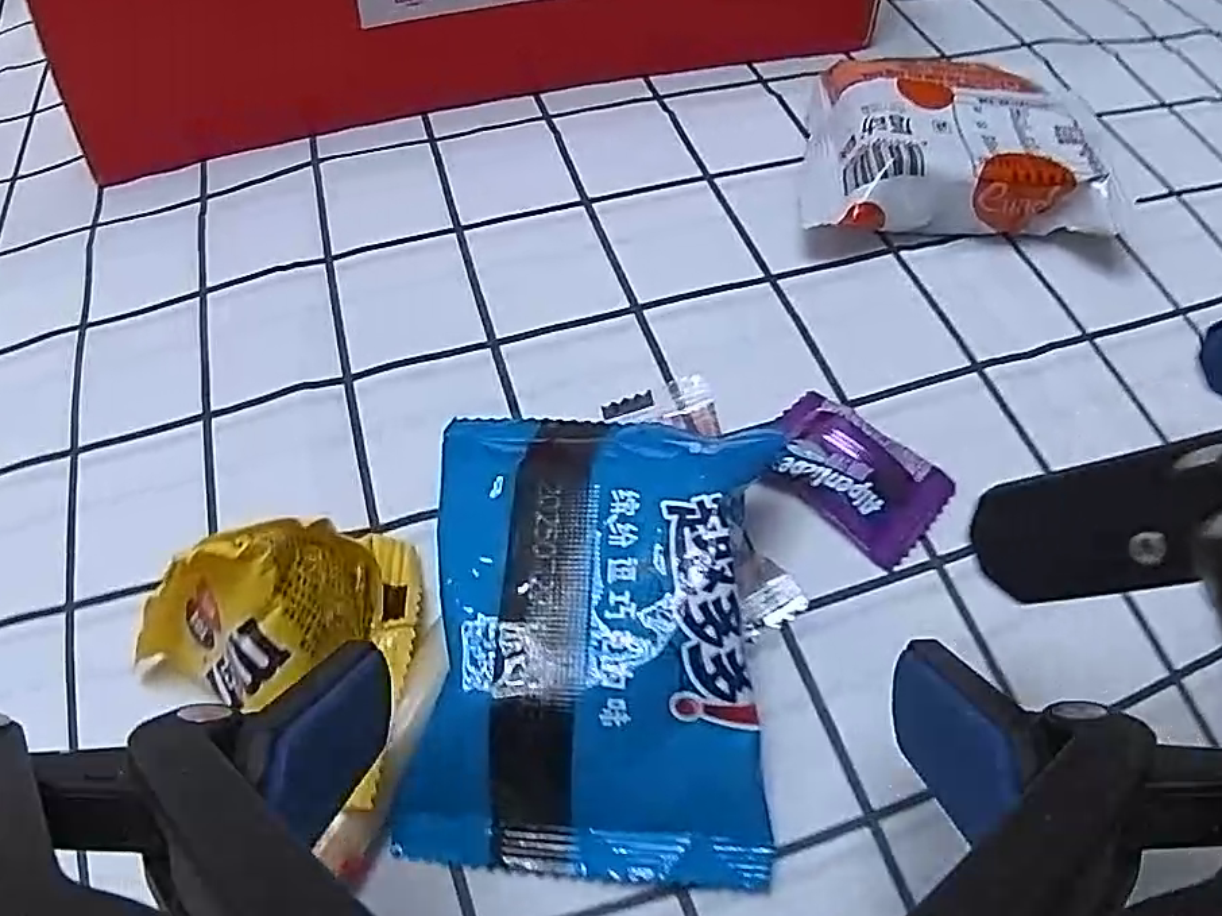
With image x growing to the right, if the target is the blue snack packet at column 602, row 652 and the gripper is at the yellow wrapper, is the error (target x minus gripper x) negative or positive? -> positive
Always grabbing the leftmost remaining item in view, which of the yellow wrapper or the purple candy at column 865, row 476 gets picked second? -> the purple candy
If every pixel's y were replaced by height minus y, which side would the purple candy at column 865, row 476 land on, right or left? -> right
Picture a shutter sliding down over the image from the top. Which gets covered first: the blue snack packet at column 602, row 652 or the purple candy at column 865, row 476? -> the purple candy
